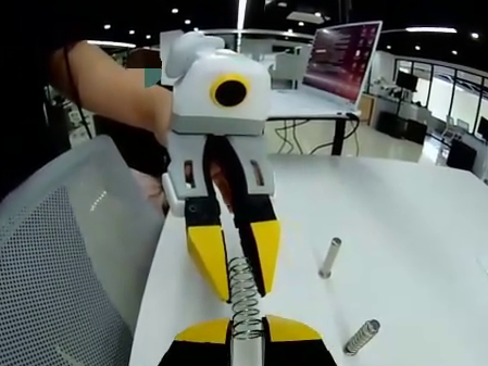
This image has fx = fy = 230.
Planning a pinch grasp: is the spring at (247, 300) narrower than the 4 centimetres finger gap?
Yes
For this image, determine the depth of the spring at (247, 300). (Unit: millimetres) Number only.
131
